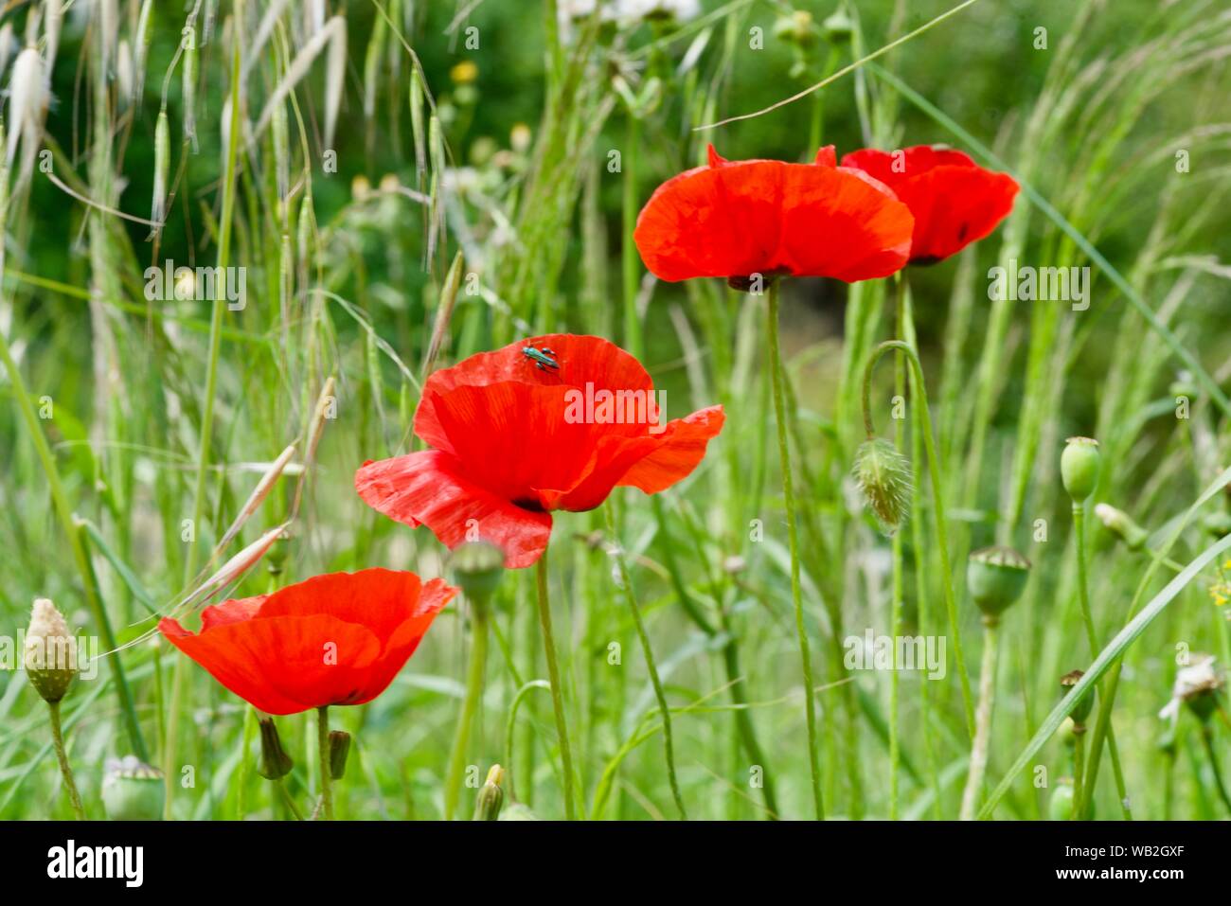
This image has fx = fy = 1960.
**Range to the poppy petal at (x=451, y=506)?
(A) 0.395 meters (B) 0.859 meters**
A

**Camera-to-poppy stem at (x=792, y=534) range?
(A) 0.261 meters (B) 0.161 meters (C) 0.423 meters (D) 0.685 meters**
C

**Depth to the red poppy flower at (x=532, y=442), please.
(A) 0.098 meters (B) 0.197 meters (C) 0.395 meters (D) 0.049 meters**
C

